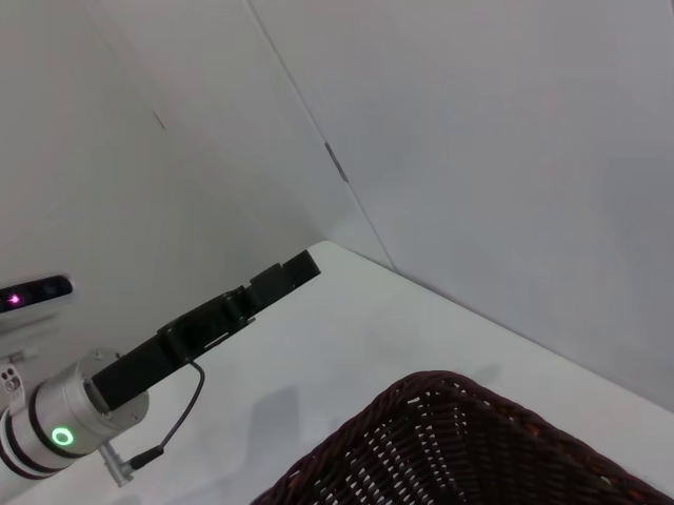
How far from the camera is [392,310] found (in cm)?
72.1

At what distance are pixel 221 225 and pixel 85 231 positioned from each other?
266mm

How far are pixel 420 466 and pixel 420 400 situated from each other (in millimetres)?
45

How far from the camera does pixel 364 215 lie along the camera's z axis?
70.8cm

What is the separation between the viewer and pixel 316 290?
843mm

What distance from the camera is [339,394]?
647 mm

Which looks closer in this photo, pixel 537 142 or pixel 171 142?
pixel 537 142

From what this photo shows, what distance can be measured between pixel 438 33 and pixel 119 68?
0.872m

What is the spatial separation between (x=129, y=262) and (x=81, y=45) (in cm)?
38.5

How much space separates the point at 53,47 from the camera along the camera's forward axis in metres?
1.033

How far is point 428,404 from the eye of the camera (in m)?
0.434

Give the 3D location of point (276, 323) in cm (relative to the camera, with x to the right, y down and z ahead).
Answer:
(-8.7, 9.0, 82.1)

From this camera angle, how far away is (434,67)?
0.415 m

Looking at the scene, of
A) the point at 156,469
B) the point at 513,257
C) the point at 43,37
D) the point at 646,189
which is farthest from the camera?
the point at 43,37

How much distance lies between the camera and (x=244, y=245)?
4.381 feet

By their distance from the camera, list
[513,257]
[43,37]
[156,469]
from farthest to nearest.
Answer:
1. [43,37]
2. [156,469]
3. [513,257]

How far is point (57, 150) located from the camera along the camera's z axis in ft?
3.529

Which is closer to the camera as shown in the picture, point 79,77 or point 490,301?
point 490,301

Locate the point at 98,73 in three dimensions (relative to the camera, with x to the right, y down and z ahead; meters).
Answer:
(-0.415, -0.306, 1.086)

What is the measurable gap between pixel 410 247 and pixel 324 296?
19.3 centimetres

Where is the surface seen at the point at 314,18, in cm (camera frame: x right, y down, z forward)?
(-2.4, -18.6, 50.7)

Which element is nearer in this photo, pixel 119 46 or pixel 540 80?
pixel 540 80

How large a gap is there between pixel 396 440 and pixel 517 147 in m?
0.208
